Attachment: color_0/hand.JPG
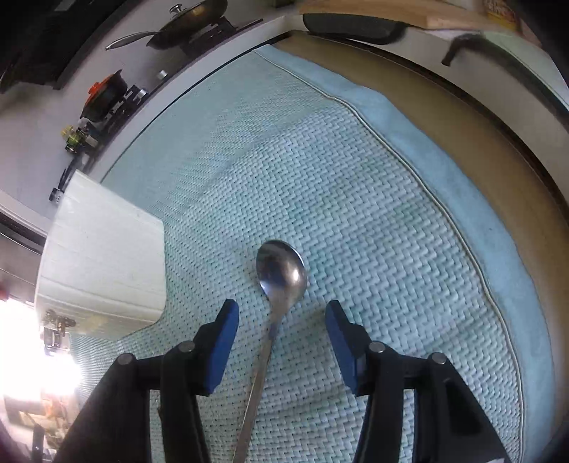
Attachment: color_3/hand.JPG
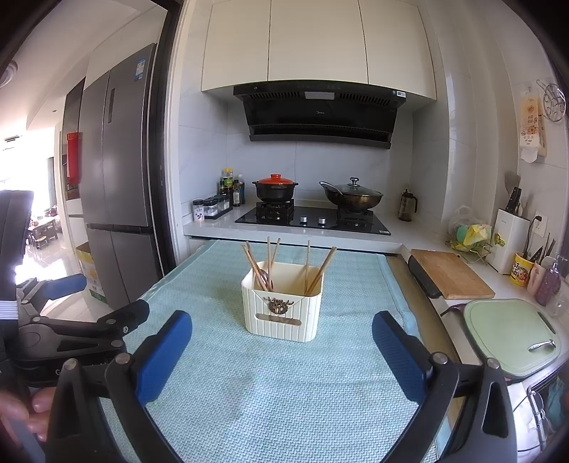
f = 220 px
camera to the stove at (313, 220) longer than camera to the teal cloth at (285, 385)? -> yes
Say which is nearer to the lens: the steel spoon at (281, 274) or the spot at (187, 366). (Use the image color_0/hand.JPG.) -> spot at (187, 366)
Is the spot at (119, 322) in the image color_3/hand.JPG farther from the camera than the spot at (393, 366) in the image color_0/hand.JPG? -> yes
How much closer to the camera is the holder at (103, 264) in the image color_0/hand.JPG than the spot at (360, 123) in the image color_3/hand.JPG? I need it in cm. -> 91.0
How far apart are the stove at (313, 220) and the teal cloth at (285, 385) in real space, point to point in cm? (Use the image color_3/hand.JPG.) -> 87.1
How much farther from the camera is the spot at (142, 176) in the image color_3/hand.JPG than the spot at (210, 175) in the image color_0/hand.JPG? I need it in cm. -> 67.4
